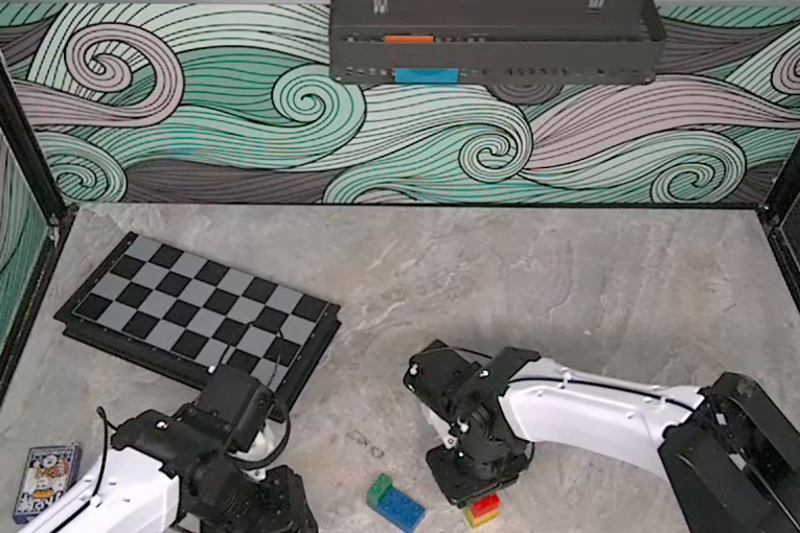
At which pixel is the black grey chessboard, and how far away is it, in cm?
(213, 327), 103.5 cm
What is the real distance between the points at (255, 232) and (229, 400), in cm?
57.0
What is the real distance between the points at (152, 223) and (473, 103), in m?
0.542
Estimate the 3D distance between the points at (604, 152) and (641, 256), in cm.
17.5
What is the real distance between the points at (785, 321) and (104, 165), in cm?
106.3
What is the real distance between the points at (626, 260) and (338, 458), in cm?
54.5
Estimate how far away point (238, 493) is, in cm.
69.2
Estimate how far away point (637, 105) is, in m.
1.135
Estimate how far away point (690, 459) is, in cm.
50.2
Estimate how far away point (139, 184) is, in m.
1.244
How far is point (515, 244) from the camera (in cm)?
119.5
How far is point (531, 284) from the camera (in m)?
1.144
